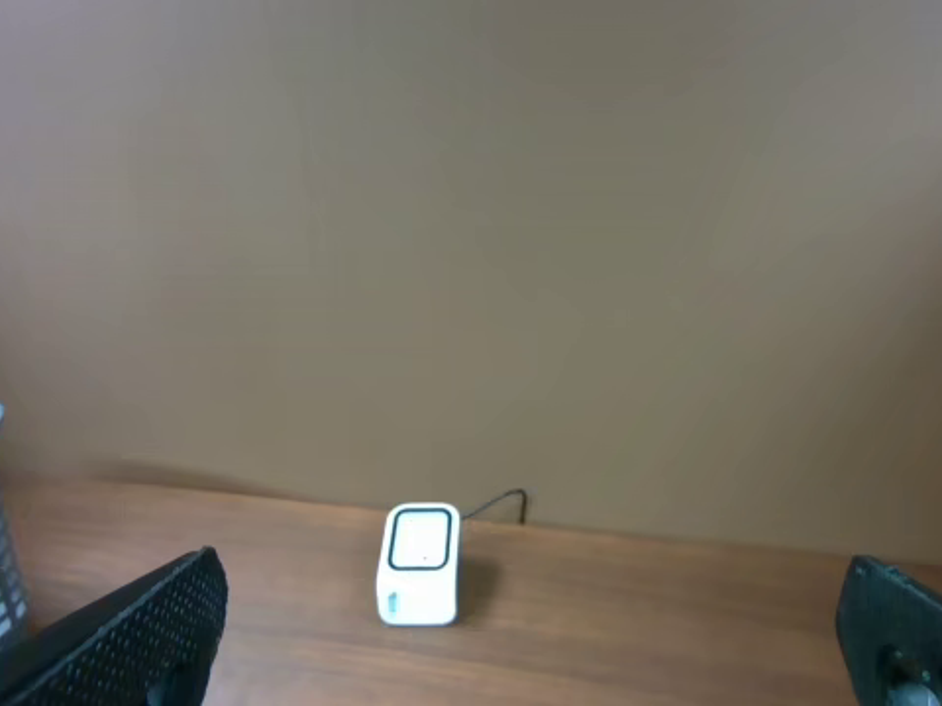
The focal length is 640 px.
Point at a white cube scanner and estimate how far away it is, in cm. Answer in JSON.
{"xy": [417, 567], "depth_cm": 72.6}
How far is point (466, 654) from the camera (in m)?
0.70
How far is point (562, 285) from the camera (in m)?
0.73
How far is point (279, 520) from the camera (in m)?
0.91
